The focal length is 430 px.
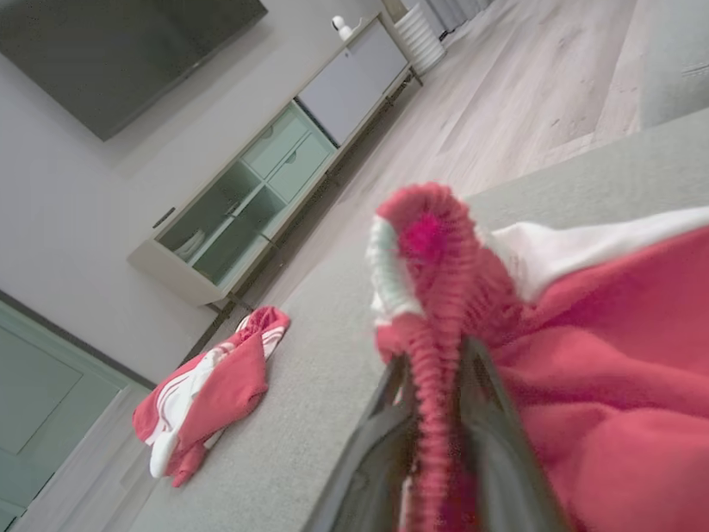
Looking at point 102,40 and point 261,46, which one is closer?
point 102,40

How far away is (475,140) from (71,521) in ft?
7.504

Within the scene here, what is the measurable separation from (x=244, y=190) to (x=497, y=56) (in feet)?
4.620

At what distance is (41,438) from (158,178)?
61.81 inches

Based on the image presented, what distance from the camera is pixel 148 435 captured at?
0.458 meters

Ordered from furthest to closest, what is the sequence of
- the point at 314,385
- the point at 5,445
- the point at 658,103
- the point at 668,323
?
the point at 5,445
the point at 658,103
the point at 314,385
the point at 668,323

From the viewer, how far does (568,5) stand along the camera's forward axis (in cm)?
192.9

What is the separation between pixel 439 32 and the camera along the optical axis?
3723mm

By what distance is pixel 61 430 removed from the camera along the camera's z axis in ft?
8.336

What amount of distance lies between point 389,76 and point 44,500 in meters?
3.065

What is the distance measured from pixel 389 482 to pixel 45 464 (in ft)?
10.239

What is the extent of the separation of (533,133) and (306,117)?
1361 millimetres

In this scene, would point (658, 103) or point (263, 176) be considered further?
point (263, 176)

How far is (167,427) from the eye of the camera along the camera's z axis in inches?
17.31

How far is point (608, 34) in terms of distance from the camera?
4.524 feet

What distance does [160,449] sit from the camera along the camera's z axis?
1.290 ft

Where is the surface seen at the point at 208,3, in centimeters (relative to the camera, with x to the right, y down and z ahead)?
(-72.2, -132.1, 244.8)

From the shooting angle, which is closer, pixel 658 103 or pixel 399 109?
pixel 658 103

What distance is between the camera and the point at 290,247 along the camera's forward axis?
2372mm

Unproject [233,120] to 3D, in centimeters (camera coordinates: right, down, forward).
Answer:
(-62.4, -75.9, 249.5)

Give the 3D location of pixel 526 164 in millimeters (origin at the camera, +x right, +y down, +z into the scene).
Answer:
(475, -285, 1154)

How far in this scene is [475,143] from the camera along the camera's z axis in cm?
155.1

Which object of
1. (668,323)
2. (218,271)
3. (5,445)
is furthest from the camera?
(5,445)
